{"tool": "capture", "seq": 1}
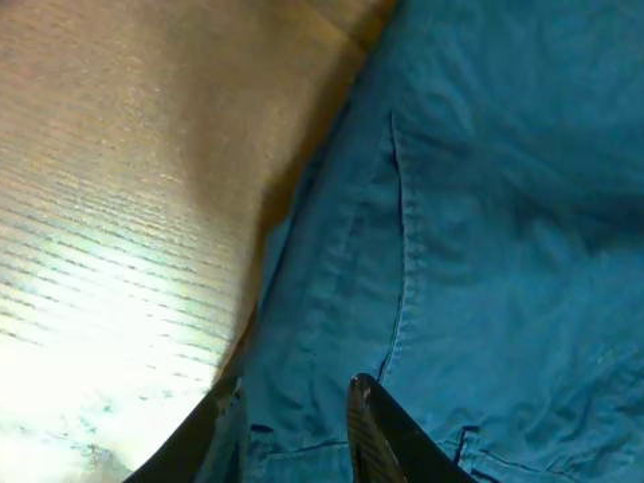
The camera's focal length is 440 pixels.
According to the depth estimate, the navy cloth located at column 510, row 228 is 0.24 m from the camera.
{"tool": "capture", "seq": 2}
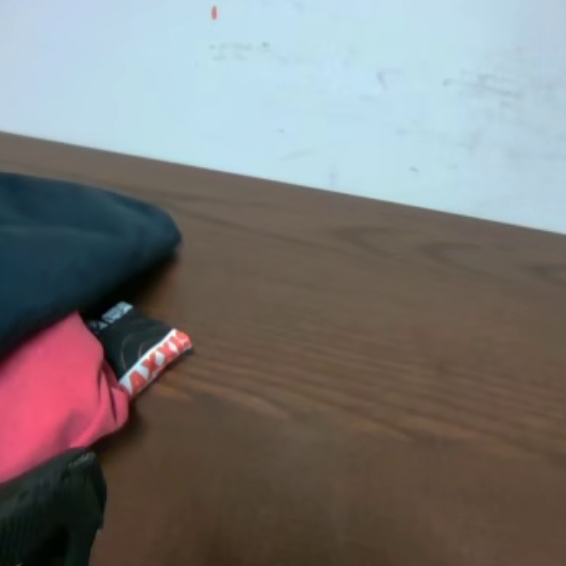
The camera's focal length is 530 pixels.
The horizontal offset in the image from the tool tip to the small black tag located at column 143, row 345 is 0.13 m to the left.
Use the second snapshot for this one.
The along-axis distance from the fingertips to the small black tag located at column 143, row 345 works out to 0.20 m.
